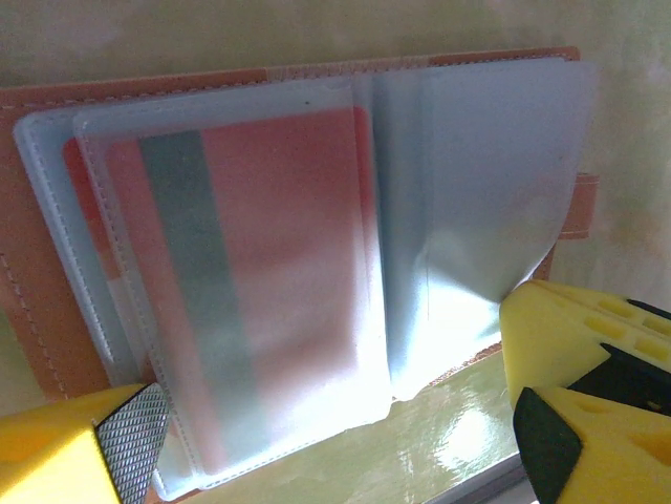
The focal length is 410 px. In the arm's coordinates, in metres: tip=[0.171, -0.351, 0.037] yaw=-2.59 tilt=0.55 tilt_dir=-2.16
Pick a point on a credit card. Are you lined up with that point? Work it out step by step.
Credit card: at (273, 263)
Spot straight below the gripper: (314, 352)
Error right in the picture ≈ -0.010 m
Error up in the picture ≈ 0.026 m
Picture right, in the arm's axes = (cos(yaw), sin(yaw)) = (cos(-2.59), sin(-2.59)) = (-0.852, -0.524)
Picture up, in the arm's axes = (-sin(yaw), cos(yaw)) = (0.524, -0.852)
Move = error right × picture right + error up × picture up = -0.010 × (-0.852, -0.524) + 0.026 × (0.524, -0.852) = (0.022, -0.017) m
New position = tip + move = (0.171, -0.351) + (0.022, -0.017) = (0.193, -0.368) m
Distance to move = √(0.022² + (-0.017)²) = 0.028 m
Lined up (within 0.02 m)? 0.028 ≥ 0.02, so no
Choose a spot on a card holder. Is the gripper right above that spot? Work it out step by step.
Card holder: at (30, 274)
Spot straight below the gripper: (314, 352)
Error right in the picture ≈ -0.057 m
Error up in the picture ≈ 0.028 m
Picture right, in the arm's axes = (cos(yaw), sin(yaw)) = (cos(-2.59), sin(-2.59)) = (-0.852, -0.524)
Picture up, in the arm's axes = (-sin(yaw), cos(yaw)) = (0.524, -0.852)
Move = error right × picture right + error up × picture up = -0.057 × (-0.852, -0.524) + 0.028 × (0.524, -0.852) = (0.063, 0.006) m
New position = tip + move = (0.171, -0.351) + (0.063, 0.006) = (0.234, -0.345) m
Distance to move = √(0.063² + 0.006²) = 0.063 m
Lined up (within 0.02 m)? 0.063 ≥ 0.02, so no
